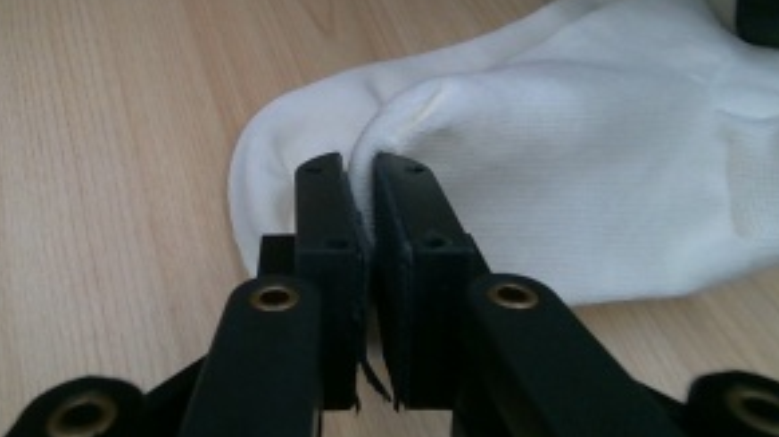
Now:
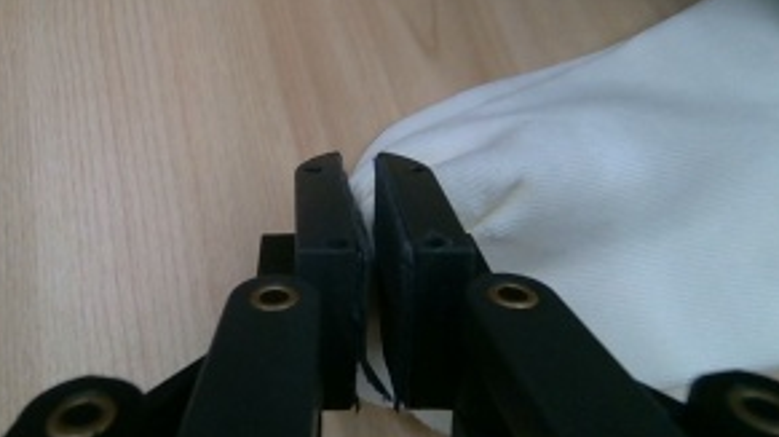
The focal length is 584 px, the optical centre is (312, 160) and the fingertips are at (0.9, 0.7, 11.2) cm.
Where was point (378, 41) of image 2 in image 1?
[284, 27]
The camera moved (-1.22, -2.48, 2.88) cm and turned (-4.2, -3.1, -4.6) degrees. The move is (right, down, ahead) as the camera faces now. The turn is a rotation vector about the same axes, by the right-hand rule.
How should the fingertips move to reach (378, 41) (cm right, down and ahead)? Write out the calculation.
Same point in image 1: (284, 27)
Lens distortion: small
Without the rotation = (284, 27) rotated by (4.2, 3.1, 4.6) degrees = (328, -19)
Parallax in y = -19 - 41 = -60 px
Pixels from centre = -19 - 160 = -179 px
Depth = (focal length · move down - pixels from centre · move ahead) / parallax = (584 · (-2.48) - (-179) · 2.88) / (-60) = (-1448.32 - (-515.52)) / (-60) = -932.8 / (-60) = 15.5 cm
Right of the camera = (x - centre x) · depth / focal length = (378 - 312) · 15.5 / 584 = 1.8 cm
Down from the camera = (y - centre y) · depth / focal length = (41 - 160) · 15.5 / 584 = -3.2 cm
From the fingertips = (right, down, depth) - fingertips = (1.8, -3.2, 15.5) - (0.9, 0.7, 11.2) = (0.9, -3.9, 4.3) cm
Between the fingers? no
